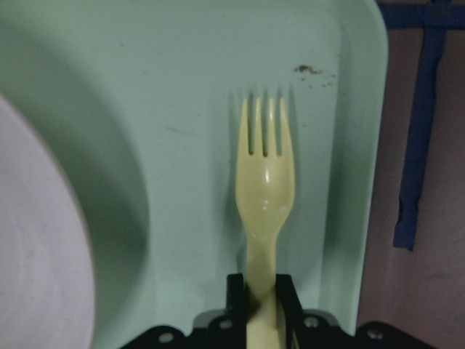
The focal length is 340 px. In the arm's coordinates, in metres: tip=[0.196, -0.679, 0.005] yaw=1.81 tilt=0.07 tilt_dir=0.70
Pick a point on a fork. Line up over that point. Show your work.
Fork: at (265, 182)
Going straight down, the gripper lands at: (259, 297)
Error right in the image ~ 0.003 m
Error up in the image ~ 0.057 m
Image right, in the arm's axes = (cos(yaw), sin(yaw)) = (cos(1.81), sin(1.81)) = (-0.237, 0.972)
Image up, in the arm's axes = (-sin(yaw), cos(yaw)) = (-0.972, -0.237)
Move = error right * image right + error up * image up = 0.003 * (-0.237, 0.972) + 0.057 * (-0.972, -0.237) = (-0.056, -0.011) m
Goal = tip + move = (0.196, -0.679) + (-0.056, -0.011) = (0.140, -0.690) m
Distance to move = sqrt((-0.056)**2 + (-0.011)**2) = 0.057 m
Lined up already (within 0.02 m)? 0.057 >= 0.02, so no
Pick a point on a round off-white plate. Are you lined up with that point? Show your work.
Round off-white plate: at (47, 286)
Going straight down, the gripper lands at: (259, 297)
Error right in the image ~ -0.096 m
Error up in the image ~ 0.010 m
Image right, in the arm's axes = (cos(yaw), sin(yaw)) = (cos(1.81), sin(1.81)) = (-0.237, 0.972)
Image up, in the arm's axes = (-sin(yaw), cos(yaw)) = (-0.972, -0.237)
Move = error right * image right + error up * image up = -0.096 * (-0.237, 0.972) + 0.010 * (-0.972, -0.237) = (0.013, -0.096) m
Goal = tip + move = (0.196, -0.679) + (0.013, -0.096) = (0.209, -0.775) m
Distance to move = sqrt(0.013**2 + (-0.096)**2) = 0.097 m
Lined up (within 0.02 m)? 0.097 >= 0.02, so no
